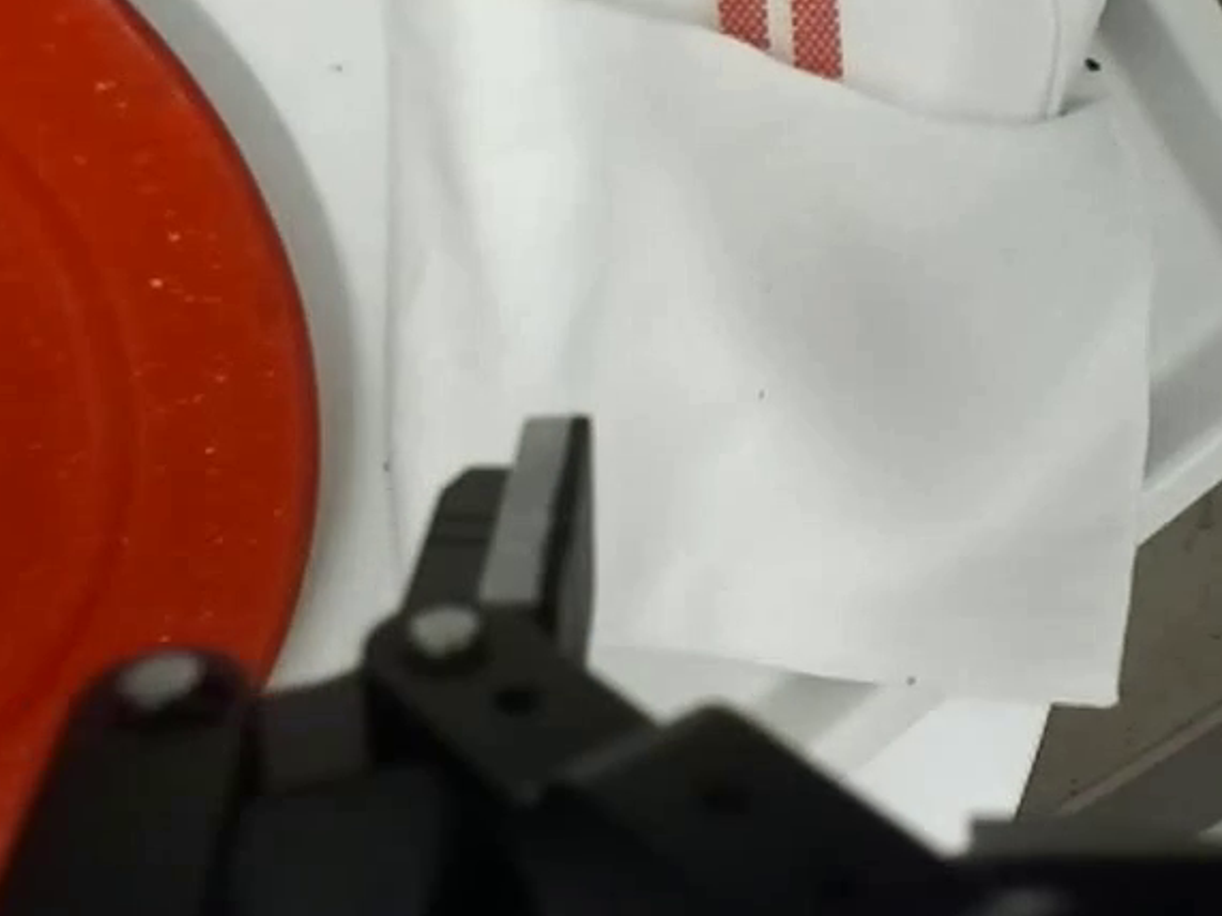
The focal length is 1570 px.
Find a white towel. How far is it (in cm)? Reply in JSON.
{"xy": [771, 242], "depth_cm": 33.3}
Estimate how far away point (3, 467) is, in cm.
31.7
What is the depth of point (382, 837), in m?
0.11
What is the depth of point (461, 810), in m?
0.11
